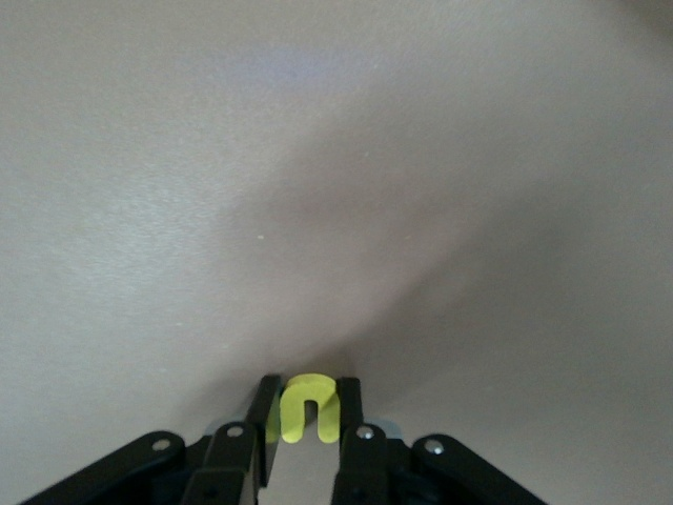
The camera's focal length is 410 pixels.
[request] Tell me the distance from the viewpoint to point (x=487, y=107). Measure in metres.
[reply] ~0.148 metres
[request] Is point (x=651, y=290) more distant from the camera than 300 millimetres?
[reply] No
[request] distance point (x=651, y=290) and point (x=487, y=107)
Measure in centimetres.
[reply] ~9.7 centimetres
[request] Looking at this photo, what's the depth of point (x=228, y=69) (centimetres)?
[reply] ~14.3 centimetres
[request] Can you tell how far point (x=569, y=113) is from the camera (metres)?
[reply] ~0.149 metres
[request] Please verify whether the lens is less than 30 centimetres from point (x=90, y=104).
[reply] Yes
